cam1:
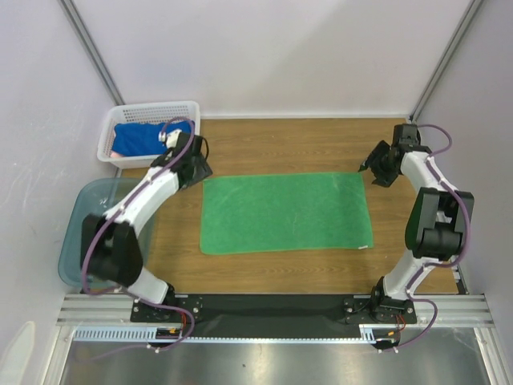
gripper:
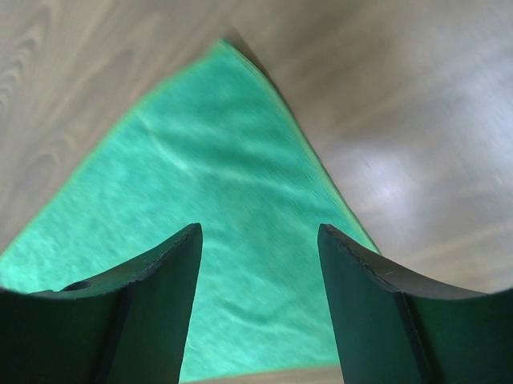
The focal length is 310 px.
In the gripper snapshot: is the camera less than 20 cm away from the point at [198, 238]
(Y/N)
Y
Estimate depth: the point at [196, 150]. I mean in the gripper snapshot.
Roughly 23.6 cm from the viewpoint.
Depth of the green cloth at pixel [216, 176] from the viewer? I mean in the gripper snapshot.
The camera is 24.3 cm from the green cloth at pixel [216, 176].
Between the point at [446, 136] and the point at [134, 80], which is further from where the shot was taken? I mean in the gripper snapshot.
I'd go with the point at [134, 80].
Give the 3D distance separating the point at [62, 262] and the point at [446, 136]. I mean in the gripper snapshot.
Best guess: 45.1 cm.
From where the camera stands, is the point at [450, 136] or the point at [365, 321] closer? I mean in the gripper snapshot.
The point at [365, 321], I think.
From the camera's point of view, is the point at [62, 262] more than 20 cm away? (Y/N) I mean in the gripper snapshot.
Y
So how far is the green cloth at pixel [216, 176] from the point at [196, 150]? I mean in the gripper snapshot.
Straight line: 2.6 cm.
